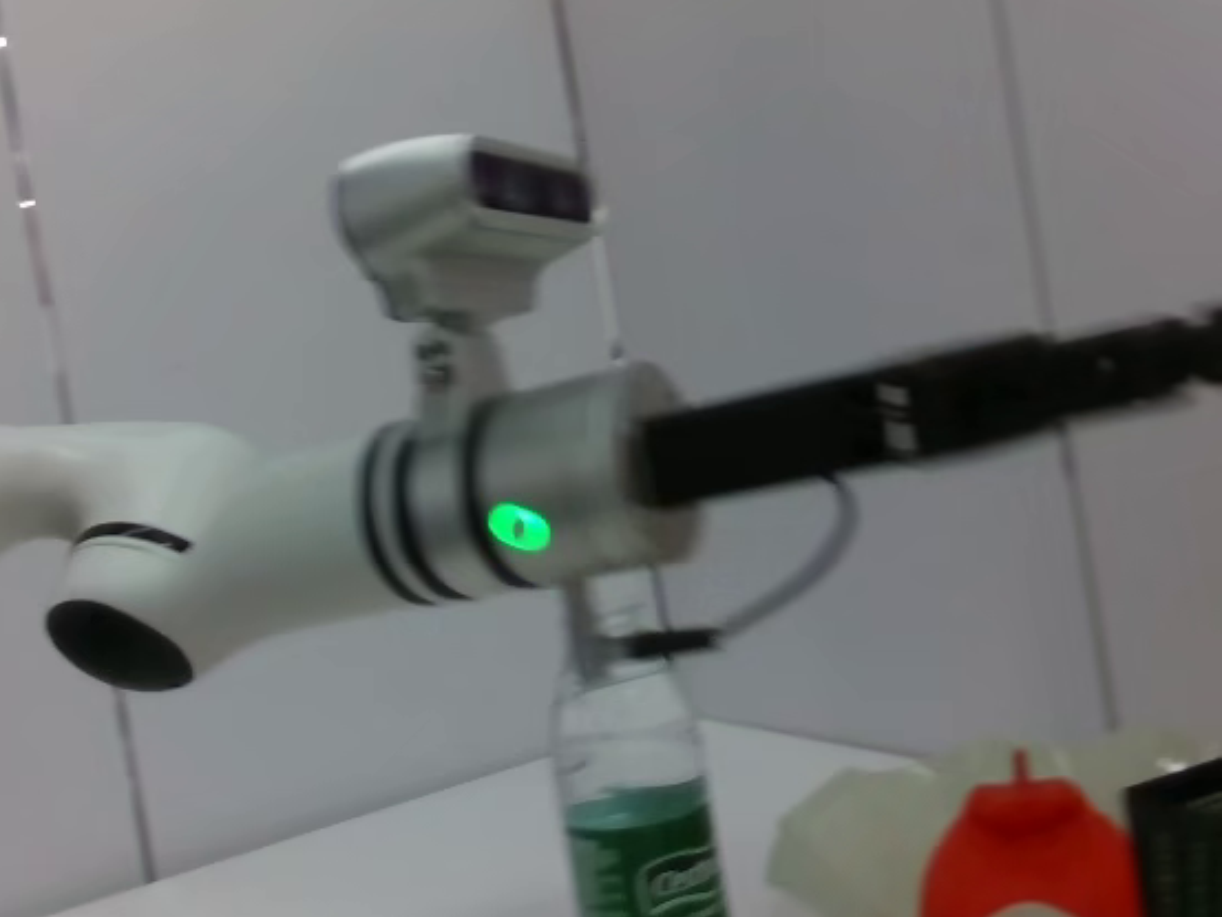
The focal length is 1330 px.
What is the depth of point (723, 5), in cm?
85.3
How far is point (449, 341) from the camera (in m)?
0.428
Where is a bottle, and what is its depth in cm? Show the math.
Position in the image: (630, 765)
Edge pixels: (563, 824), (707, 801)
Size in pixels = √((707 − 563)² + (824 − 801)²) = 146 px
Actual size ≈ 5.7 cm
Distance = focal length × actual size / size in pixels = 1330 × 5.7 / 146 = 51.9 cm
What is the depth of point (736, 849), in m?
0.707
